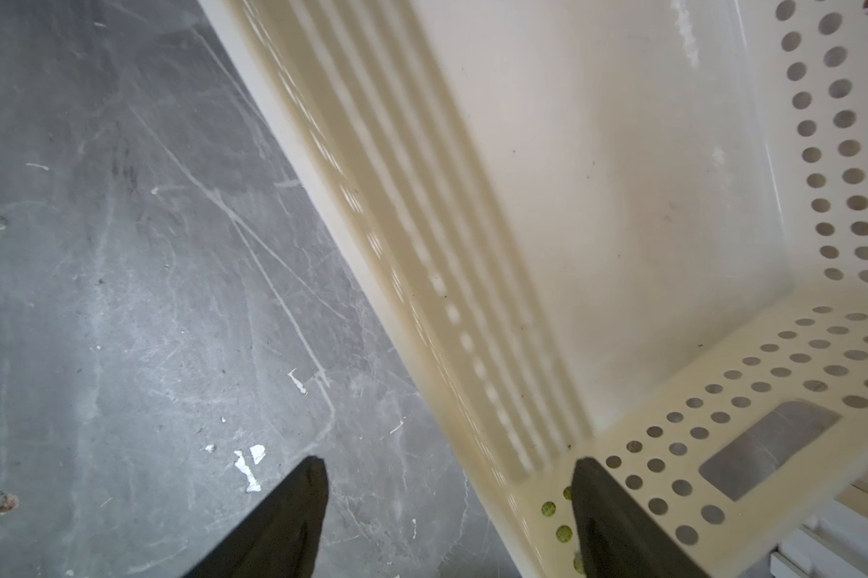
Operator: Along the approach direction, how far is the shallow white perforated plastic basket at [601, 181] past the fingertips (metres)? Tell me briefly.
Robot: Approximately 0.132 meters.
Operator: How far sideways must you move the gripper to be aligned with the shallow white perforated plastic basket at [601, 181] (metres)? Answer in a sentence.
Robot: That's 0.088 meters right.
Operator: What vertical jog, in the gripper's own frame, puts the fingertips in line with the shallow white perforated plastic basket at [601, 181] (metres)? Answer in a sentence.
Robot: It's 0.055 meters up.
